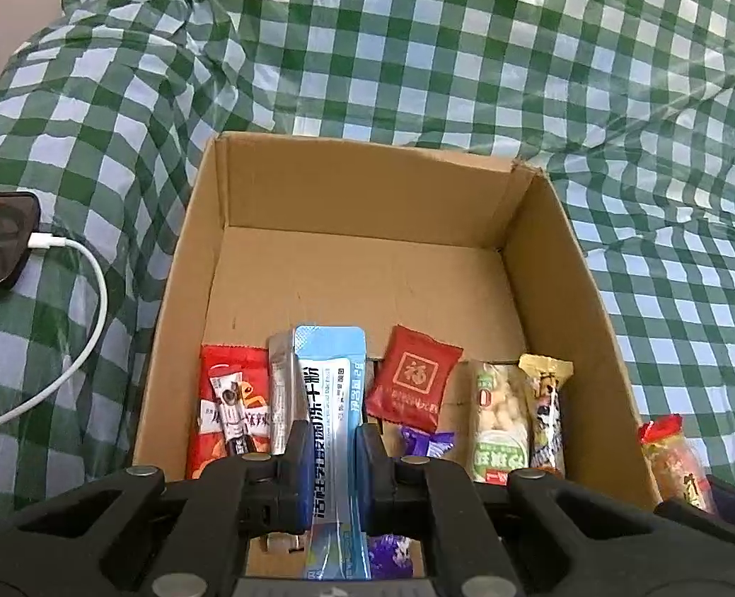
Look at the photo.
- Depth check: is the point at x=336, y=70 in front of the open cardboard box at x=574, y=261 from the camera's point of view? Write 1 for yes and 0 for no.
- 0
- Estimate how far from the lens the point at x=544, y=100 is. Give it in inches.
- 23.9 inches
